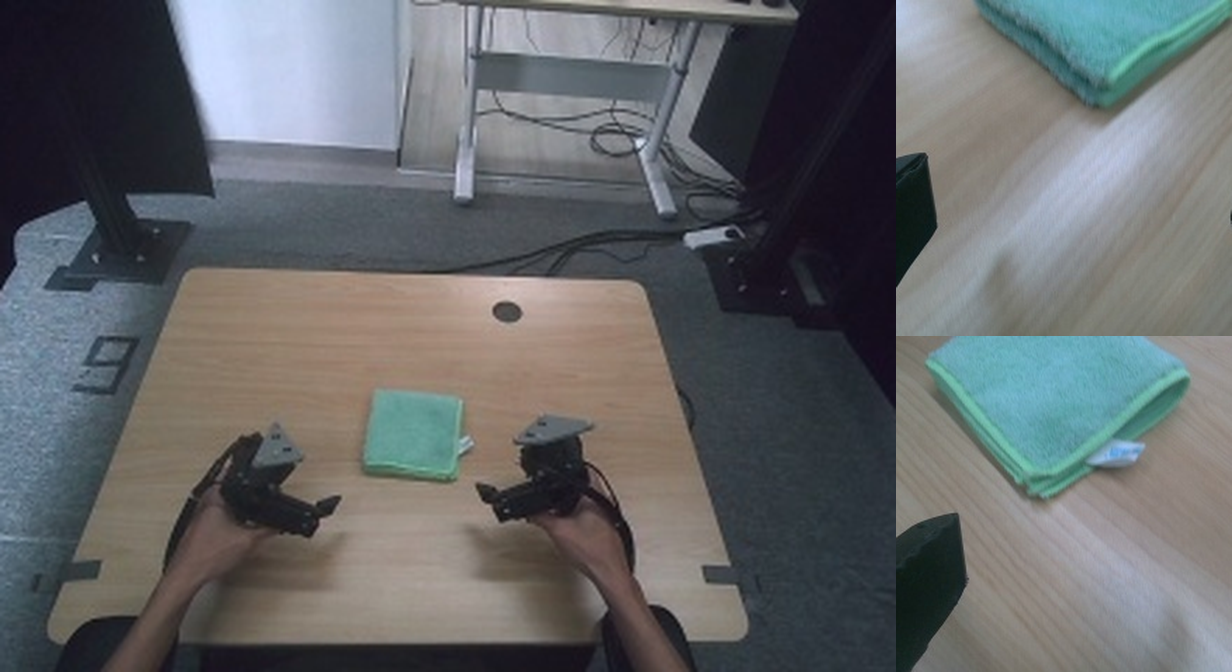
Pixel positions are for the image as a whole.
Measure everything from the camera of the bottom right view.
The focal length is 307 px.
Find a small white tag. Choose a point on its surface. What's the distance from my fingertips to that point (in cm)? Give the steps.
Where the fingertips would meet: pixel (1110, 522), depth ≈ 11.2 cm
Small white tag: pixel (1116, 454), depth ≈ 17.4 cm
Ahead = object depth − fingertip depth = 17.4 − 11.2 = 6.2 cm
Right of the fingertips ≈ 0.8 cm
Down from the fingertips ≈ -3.5 cm
Distance = √(ahead² + right² + down²) = √(6.2² + 0.8² + (-3.5)²) = 7.2 cm
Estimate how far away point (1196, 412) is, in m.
0.20
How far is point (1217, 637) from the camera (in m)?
0.14
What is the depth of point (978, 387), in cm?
19.1
